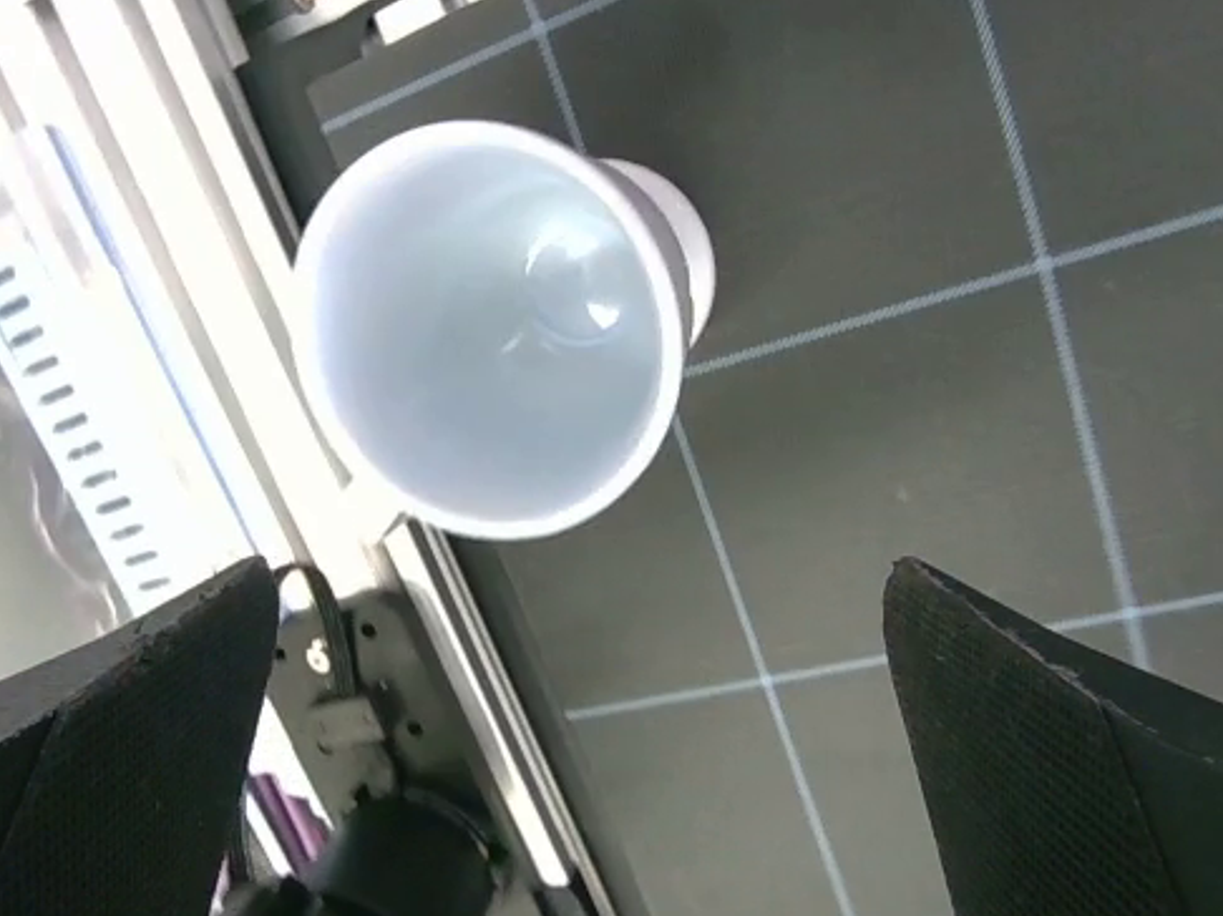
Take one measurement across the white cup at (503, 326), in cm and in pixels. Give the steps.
True size: about 8.4 cm
Edges: (503, 127), (503, 539)
Apparent size = 539 - 127 = 412 px
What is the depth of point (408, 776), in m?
0.36
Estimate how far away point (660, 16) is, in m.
0.26
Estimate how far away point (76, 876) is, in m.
0.09
